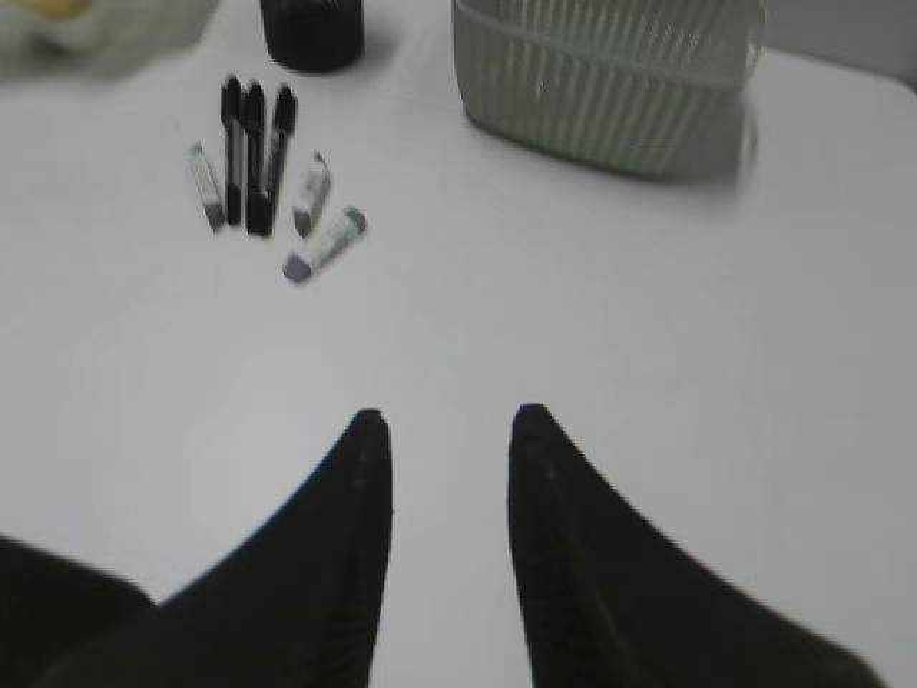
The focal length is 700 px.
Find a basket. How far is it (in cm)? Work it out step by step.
Location: (608, 73)
Opposite edges: (459, 89), (745, 89)
Size in pixels = 745 - 459 = 286 px
True size ~ 18.9 cm
Distance from the camera = focal length * true size / size in pixels = 700 * 18.9 / 286 = 46.3 cm
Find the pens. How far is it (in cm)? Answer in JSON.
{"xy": [254, 151], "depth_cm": 47.2}
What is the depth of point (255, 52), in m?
0.54
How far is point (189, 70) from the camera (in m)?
0.52
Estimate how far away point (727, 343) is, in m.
0.42
